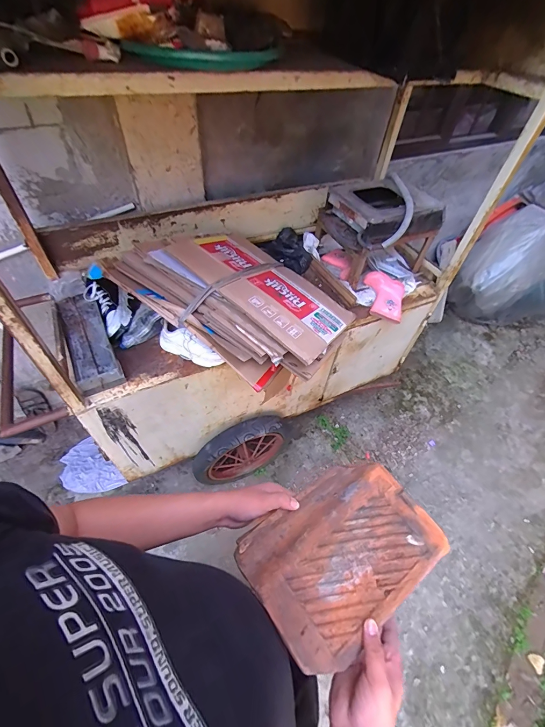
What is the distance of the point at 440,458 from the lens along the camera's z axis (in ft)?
5.853

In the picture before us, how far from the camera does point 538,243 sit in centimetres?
200.4

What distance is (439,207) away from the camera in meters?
1.173

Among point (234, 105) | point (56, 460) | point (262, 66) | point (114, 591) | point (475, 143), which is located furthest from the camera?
point (475, 143)

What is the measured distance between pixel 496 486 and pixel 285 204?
1806 millimetres

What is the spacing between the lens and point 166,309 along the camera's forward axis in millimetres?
932

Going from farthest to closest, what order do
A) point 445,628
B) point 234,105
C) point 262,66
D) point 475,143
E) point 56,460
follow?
point 475,143, point 56,460, point 445,628, point 234,105, point 262,66

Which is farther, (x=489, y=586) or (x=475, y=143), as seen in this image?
(x=475, y=143)

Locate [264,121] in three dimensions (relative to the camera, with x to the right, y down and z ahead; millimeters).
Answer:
(-34, -975, 1295)

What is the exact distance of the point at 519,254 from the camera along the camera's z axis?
206.0cm

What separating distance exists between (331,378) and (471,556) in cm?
104.6

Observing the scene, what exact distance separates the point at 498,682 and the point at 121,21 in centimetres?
236.2

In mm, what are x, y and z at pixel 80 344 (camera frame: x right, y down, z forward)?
(-602, -58, 1008)

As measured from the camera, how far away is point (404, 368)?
87.23 inches

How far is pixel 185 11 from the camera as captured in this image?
2.264 feet

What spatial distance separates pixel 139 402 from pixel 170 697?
86.7 cm

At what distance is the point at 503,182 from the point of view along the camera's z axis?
104.3 cm

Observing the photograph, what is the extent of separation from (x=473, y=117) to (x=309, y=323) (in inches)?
77.86

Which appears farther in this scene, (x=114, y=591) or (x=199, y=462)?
(x=199, y=462)

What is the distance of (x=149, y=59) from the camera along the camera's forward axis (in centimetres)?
70.4

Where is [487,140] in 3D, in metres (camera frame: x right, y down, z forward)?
(1.364, -1.411, 2.039)

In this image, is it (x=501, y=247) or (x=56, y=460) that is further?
(x=501, y=247)

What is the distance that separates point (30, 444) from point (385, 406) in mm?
1917
